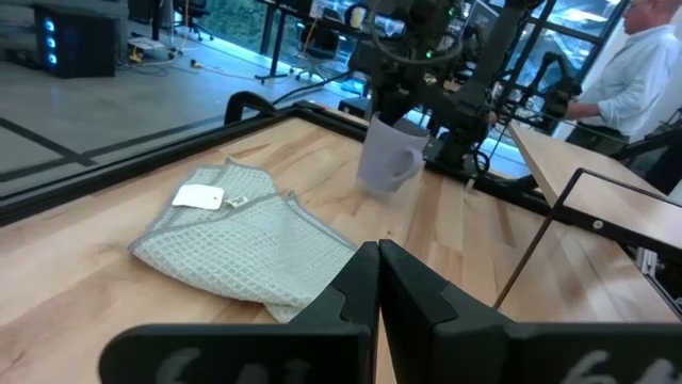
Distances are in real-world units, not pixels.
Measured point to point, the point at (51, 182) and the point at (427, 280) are 40.5 cm apart.
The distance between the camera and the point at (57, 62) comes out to 286.1 cm.
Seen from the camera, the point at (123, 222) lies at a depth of 33.7 cm.
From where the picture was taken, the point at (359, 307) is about 6.3 cm away.
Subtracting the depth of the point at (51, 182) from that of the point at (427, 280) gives -26.2 cm.
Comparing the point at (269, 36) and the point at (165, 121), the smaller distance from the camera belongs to the point at (165, 121).
